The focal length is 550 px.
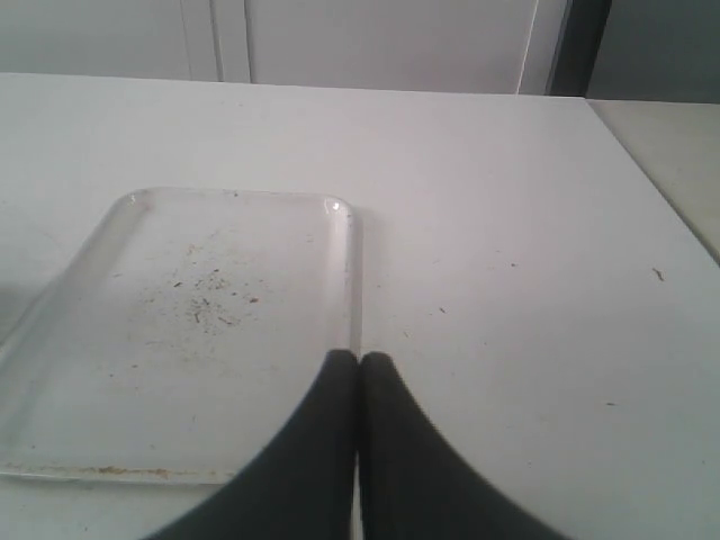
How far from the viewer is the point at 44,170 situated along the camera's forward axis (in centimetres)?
51.2

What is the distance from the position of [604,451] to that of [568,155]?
0.36 m

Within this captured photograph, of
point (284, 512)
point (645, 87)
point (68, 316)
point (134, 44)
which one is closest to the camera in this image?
point (284, 512)

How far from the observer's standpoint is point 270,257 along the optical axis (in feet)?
1.36

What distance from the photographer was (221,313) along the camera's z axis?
14.35 inches

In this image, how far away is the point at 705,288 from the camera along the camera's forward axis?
0.40 m

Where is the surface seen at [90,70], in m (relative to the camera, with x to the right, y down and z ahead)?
(-0.558, -0.365, 1.165)

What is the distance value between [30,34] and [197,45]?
0.33 m

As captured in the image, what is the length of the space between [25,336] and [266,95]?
16.96 inches

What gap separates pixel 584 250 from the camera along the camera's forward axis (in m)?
0.44

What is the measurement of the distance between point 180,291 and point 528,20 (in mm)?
950

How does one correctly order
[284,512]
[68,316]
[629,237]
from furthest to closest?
[629,237]
[68,316]
[284,512]

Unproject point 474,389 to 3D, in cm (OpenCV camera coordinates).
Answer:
(6.6, 8.3, 32.1)

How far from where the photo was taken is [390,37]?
1105mm

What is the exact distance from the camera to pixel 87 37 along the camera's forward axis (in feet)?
3.69

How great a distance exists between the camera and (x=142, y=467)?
0.900 ft

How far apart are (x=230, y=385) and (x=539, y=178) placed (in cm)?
35.6

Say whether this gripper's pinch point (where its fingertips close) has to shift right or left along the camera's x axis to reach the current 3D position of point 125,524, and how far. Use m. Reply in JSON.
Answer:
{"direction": "left", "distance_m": 0.105}

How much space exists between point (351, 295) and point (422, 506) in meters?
0.32

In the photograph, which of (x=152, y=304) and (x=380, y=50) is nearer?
(x=152, y=304)

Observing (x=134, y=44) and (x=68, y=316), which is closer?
(x=68, y=316)

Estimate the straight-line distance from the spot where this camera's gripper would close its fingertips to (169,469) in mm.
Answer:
196

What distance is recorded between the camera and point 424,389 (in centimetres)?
32.0

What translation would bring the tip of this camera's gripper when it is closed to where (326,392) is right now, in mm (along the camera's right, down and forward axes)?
(-5, -7, -24)

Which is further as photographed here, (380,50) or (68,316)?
(380,50)

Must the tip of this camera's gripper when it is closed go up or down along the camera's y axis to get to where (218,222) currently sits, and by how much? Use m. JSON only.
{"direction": "up", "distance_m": 0.051}

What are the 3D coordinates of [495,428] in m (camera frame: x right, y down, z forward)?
(0.073, 0.098, 0.300)
